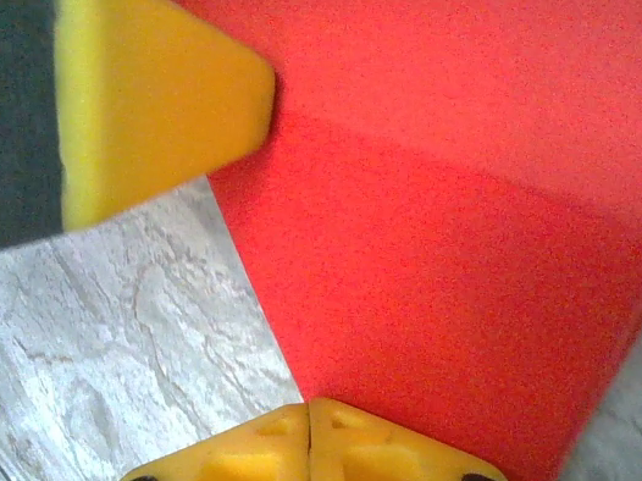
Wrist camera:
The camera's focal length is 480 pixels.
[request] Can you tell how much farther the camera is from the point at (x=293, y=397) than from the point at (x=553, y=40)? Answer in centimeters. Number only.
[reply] 4.0
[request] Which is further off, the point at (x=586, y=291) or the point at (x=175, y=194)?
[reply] point at (x=175, y=194)
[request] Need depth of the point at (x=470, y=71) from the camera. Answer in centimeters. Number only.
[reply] 6.7
